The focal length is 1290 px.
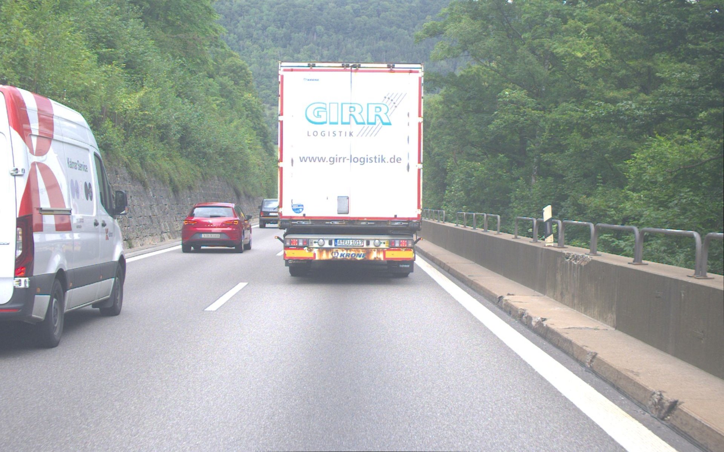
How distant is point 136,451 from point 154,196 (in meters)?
35.3

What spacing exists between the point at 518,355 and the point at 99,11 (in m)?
34.4

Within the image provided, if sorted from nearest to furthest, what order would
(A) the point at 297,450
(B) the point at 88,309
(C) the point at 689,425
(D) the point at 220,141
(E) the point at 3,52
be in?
(A) the point at 297,450 → (C) the point at 689,425 → (B) the point at 88,309 → (E) the point at 3,52 → (D) the point at 220,141

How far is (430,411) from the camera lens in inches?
370

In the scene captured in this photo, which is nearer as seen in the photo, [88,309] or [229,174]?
[88,309]

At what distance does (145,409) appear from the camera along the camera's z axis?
9315mm

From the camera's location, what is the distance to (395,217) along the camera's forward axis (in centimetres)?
2214

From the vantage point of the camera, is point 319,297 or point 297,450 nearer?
point 297,450

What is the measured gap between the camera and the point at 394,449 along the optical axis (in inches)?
314

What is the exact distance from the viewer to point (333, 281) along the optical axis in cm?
2381

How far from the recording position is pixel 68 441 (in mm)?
8041

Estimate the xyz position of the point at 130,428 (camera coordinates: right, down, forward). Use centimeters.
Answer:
(-152, 137, 856)

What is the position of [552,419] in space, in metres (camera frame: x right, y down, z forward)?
(1.36, 1.39, 9.12)

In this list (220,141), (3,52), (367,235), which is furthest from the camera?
(220,141)

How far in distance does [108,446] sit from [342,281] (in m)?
16.1

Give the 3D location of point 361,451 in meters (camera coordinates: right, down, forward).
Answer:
(0.01, 1.39, 7.85)

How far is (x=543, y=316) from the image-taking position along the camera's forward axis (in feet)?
51.6

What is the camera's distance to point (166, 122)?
47.1 m

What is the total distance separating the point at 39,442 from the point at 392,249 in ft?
47.8

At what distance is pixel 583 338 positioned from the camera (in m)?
13.0

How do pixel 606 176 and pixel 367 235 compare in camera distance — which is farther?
pixel 606 176

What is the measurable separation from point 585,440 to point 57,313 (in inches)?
241

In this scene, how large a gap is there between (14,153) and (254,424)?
3917 mm
